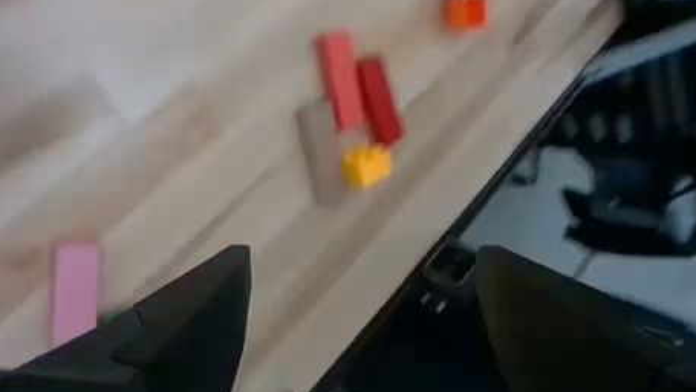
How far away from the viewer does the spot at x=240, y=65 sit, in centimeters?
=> About 33.9 cm.
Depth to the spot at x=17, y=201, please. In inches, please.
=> About 10.8 in.
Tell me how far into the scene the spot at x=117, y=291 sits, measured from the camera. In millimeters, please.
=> About 319 mm.
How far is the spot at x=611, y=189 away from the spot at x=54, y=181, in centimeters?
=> About 152.1 cm.
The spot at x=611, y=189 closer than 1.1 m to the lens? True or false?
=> False.
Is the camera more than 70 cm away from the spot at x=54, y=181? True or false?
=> False.
